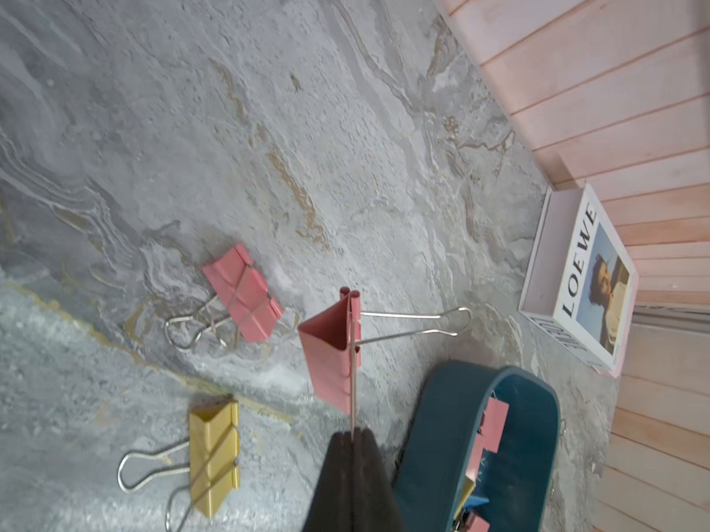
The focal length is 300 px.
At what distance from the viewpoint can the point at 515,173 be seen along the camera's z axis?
1.173 feet

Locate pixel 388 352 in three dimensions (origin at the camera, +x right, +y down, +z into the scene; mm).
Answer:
(28, 69, 253)

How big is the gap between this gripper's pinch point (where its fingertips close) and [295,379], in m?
0.119

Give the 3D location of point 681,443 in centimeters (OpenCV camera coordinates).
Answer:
(64.9, 32.9, 59.2)

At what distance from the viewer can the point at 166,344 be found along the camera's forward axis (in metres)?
0.160

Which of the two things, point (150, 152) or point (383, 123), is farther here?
point (383, 123)

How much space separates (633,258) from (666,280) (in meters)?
0.095

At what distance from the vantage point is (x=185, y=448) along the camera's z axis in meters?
0.167

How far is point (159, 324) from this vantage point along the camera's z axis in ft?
0.517

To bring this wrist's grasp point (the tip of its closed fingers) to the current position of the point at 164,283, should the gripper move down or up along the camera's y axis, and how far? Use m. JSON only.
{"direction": "up", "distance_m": 0.043}

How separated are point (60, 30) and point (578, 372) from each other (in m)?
0.683

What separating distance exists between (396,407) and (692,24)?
1.280ft

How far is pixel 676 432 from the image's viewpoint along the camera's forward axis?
1.973ft

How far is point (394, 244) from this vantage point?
0.826ft

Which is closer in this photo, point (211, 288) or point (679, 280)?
point (211, 288)

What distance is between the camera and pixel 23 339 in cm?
12.8

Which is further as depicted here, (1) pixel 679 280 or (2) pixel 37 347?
(1) pixel 679 280

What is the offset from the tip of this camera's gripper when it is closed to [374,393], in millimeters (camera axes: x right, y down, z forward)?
(17, 47, 152)

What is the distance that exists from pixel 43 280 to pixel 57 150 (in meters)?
0.055

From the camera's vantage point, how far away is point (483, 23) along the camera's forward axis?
307mm

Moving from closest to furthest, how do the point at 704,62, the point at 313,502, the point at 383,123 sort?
the point at 313,502, the point at 383,123, the point at 704,62

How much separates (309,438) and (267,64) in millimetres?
236

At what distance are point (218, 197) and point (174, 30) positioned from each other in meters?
0.081

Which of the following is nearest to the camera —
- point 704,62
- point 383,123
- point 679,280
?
point 383,123

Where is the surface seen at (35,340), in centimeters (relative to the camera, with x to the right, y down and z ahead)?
(-14.3, 3.1, 13.1)

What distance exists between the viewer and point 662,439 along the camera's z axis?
61.1 centimetres

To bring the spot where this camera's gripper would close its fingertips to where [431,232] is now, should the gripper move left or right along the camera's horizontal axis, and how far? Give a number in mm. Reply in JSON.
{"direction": "right", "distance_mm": 72}
